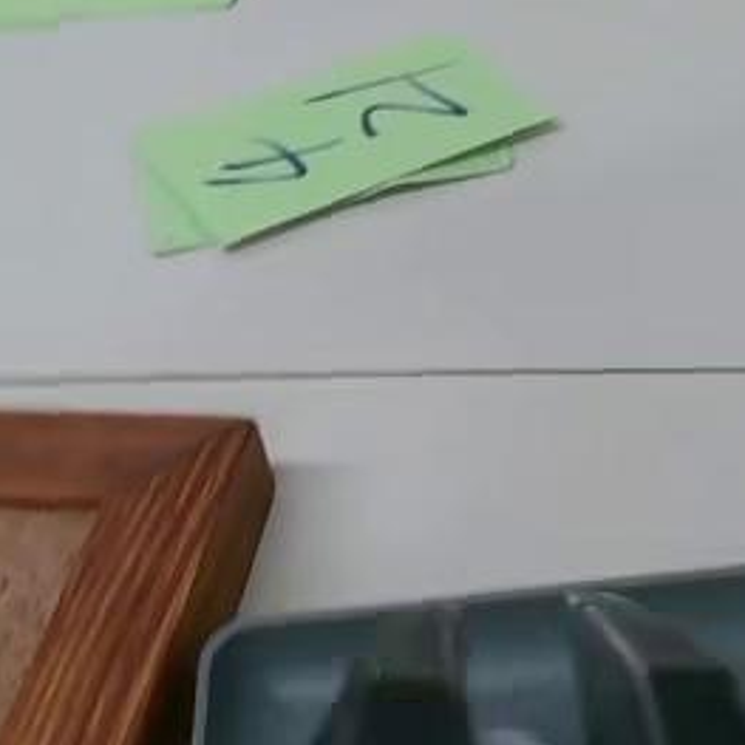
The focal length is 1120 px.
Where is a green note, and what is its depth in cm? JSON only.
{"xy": [273, 160], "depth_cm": 24.3}
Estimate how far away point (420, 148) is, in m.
0.240
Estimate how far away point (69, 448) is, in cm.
16.9
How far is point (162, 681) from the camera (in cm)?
14.1
